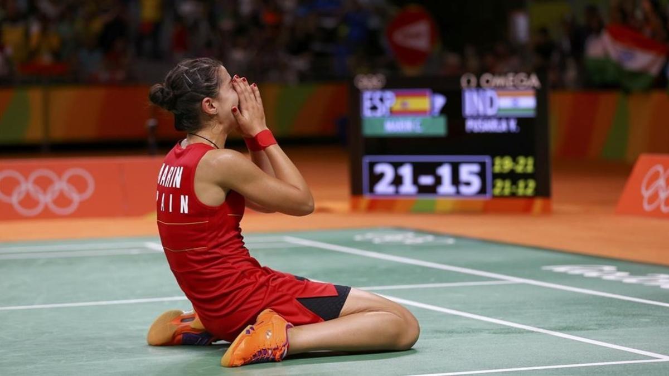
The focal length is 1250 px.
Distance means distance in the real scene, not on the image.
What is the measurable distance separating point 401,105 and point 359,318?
30.0ft

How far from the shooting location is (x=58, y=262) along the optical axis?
1170 centimetres

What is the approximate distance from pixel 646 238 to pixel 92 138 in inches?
675

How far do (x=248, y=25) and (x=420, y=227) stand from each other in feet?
52.9

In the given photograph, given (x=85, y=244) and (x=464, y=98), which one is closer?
(x=85, y=244)

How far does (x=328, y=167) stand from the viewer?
24562 millimetres

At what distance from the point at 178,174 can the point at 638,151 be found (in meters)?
17.4

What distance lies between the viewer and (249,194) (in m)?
6.64

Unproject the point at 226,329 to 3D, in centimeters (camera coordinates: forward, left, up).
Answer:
(687, 59, -78)

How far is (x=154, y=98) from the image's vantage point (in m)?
6.86

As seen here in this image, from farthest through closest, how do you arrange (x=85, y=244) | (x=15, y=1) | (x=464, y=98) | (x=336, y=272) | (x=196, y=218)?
(x=15, y=1) → (x=464, y=98) → (x=85, y=244) → (x=336, y=272) → (x=196, y=218)

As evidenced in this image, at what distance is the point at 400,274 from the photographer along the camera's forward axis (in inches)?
415

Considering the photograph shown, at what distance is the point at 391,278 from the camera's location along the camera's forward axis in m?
10.3

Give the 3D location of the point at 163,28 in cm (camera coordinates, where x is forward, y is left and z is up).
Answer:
(2920, 399, 372)

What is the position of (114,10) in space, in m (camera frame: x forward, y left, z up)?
(27.55, 4.84, 3.91)

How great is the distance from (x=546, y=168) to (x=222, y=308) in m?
9.14

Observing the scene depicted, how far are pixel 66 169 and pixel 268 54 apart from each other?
47.1ft

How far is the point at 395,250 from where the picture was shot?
12.2 metres

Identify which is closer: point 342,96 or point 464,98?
point 464,98

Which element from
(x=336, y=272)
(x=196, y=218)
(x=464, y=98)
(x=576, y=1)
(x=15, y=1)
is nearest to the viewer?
(x=196, y=218)

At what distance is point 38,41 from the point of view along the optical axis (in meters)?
26.6

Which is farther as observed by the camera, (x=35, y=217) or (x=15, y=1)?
(x=15, y=1)

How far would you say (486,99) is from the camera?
1546cm
